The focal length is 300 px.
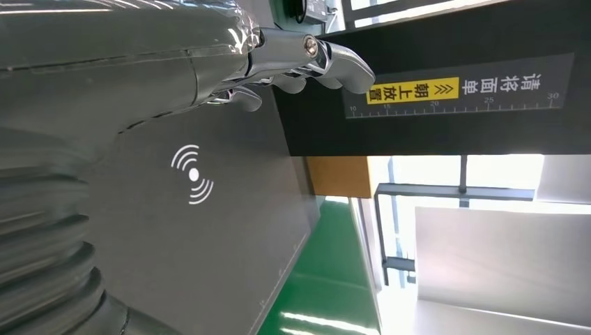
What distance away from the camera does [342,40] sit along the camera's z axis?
0.296 m
